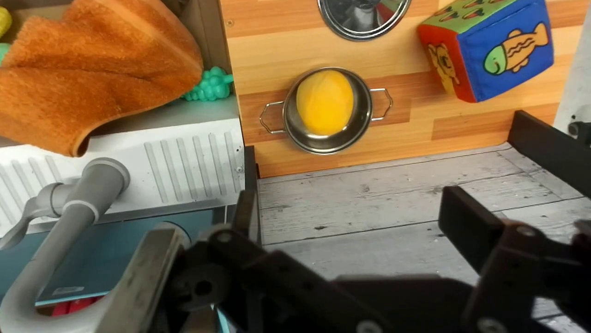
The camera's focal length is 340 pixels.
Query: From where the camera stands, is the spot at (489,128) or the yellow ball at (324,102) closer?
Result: the yellow ball at (324,102)
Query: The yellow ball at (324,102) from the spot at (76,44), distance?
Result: 0.247 m
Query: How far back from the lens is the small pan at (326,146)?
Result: 0.383 m
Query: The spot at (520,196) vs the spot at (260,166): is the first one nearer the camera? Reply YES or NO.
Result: YES
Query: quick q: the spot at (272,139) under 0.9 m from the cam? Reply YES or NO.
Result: YES
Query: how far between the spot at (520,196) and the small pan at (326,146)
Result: 0.203 m
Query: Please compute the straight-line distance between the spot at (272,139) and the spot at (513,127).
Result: 0.299 m
